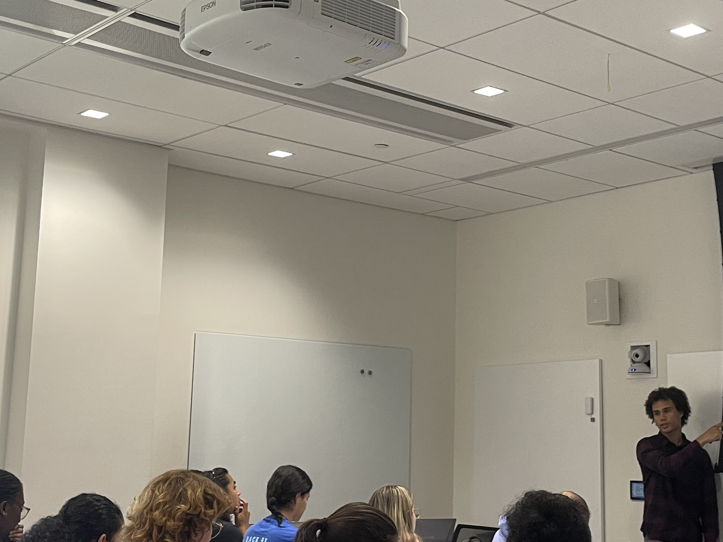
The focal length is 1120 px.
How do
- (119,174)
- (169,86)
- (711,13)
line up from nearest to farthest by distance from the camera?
(711,13) < (169,86) < (119,174)

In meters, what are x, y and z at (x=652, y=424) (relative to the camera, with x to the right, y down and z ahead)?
(1.86, 0.98, 7.05)

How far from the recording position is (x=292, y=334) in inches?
302

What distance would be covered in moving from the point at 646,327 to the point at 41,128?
3.87 meters

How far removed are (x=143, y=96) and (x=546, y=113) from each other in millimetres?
2079

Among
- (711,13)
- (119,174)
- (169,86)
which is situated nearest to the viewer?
(711,13)

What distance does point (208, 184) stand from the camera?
7.38 m

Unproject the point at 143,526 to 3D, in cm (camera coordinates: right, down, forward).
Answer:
(-59, 69, 314)

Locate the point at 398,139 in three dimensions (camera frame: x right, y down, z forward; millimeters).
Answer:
(215, -751, 6395)

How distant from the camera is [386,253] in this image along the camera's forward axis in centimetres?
820

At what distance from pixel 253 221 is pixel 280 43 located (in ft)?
13.3

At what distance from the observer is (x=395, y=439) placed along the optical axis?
8.04 m

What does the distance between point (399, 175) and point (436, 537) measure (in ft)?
7.54

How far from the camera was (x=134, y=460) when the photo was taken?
6492mm

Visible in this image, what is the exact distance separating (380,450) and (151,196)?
2.48 m

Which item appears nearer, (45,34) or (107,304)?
(45,34)

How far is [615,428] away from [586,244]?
4.16 ft

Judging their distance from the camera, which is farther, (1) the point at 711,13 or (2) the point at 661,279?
(2) the point at 661,279

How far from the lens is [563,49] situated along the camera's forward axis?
4919 mm

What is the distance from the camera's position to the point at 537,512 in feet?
7.71

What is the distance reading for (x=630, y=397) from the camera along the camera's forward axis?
7.23 metres

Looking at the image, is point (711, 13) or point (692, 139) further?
point (692, 139)

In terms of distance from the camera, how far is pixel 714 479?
651 cm
